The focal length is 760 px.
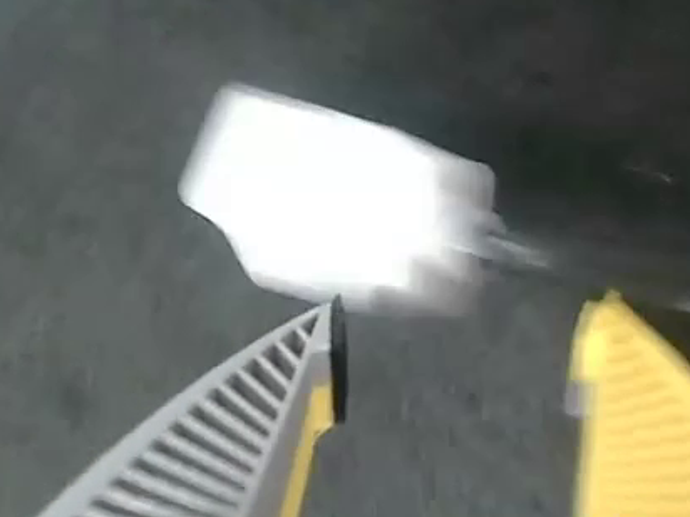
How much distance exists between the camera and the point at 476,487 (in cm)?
17.9

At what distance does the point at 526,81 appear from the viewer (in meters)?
0.159

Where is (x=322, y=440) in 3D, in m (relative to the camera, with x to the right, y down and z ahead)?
(-0.005, 0.044, 0.189)

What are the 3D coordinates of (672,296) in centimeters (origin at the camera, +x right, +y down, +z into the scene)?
(6.4, 0.8, 14.9)

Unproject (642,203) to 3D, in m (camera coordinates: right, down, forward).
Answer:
(0.062, -0.011, 0.156)

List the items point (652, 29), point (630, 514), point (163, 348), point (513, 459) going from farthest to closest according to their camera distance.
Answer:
point (163, 348)
point (513, 459)
point (652, 29)
point (630, 514)

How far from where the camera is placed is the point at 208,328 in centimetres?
19.2

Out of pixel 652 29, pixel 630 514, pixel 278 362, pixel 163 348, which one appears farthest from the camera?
pixel 163 348

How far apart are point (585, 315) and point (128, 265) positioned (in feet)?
0.367

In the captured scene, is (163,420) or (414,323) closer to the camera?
(163,420)

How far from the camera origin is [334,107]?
0.566 feet

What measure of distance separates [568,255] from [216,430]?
0.092 metres

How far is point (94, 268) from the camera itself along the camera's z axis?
0.653 ft

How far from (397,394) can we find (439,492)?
0.025 metres

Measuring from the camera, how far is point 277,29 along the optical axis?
17.3 centimetres

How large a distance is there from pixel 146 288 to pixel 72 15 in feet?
0.231

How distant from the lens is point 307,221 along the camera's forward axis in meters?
0.149

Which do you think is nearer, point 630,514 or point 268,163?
point 630,514

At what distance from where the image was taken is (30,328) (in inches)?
8.19

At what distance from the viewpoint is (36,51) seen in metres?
0.193

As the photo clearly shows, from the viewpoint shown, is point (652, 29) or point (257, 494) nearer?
point (257, 494)

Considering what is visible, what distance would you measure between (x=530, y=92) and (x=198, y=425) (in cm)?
10.0

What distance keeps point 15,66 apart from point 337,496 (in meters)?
0.135
